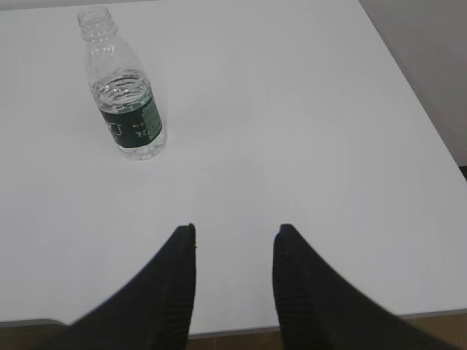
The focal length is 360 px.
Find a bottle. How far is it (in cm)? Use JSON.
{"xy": [125, 90], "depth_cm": 36.4}
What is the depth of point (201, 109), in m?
0.486
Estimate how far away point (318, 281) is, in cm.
8.1
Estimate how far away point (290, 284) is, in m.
0.092
